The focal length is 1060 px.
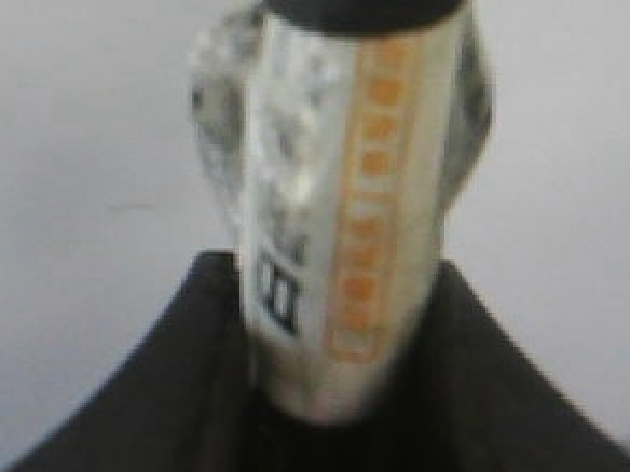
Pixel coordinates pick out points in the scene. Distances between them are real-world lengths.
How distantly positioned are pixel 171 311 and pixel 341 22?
0.04 meters

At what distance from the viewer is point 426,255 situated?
0.09 metres

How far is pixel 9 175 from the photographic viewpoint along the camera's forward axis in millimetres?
202

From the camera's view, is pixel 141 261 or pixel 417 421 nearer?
pixel 417 421

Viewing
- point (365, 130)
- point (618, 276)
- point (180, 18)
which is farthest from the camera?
point (618, 276)

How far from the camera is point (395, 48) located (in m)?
0.07

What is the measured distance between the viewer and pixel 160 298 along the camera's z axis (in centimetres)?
23.4

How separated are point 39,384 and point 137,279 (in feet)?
0.13

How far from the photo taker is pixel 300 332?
93 millimetres

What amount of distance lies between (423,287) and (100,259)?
0.451ft

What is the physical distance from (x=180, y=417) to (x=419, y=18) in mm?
36

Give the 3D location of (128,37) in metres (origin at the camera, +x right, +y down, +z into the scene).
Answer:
(-0.033, -0.035, 0.183)

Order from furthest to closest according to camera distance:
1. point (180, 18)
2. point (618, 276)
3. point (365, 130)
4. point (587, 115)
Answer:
point (618, 276)
point (587, 115)
point (180, 18)
point (365, 130)

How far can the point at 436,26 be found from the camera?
7.5 cm

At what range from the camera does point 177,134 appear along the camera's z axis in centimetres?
20.1

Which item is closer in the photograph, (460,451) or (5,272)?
(460,451)

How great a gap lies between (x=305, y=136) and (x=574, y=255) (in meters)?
0.18

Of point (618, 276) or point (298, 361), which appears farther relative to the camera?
point (618, 276)

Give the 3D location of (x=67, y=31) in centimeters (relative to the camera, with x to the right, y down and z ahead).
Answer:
(-4.3, -3.5, 18.0)

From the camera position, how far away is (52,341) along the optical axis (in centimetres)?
23.8

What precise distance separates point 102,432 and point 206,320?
0.069 feet

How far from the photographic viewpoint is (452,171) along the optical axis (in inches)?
3.67

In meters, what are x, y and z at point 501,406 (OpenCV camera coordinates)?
(0.015, 0.014, 0.088)
